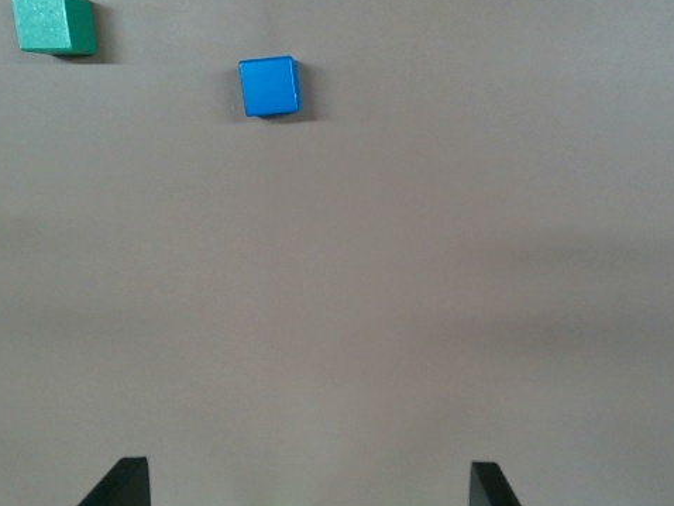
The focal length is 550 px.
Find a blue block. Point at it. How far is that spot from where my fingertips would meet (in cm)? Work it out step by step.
Where the fingertips would meet: pixel (315, 474), depth ~ 16.4 cm
Blue block: pixel (271, 93), depth ~ 50.0 cm
Ahead = object depth - fingertip depth = 50.0 - 16.4 = 33.6 cm
Right of the fingertips ~ -6.3 cm
Down from the fingertips ~ -22.7 cm
Total distance = sqrt(ahead**2 + right**2 + down**2) = sqrt(33.6**2 + (-6.3)**2 + (-22.7)**2) = 41.0 cm
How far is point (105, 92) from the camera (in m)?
0.547
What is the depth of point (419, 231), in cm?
58.9
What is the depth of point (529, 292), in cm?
60.9
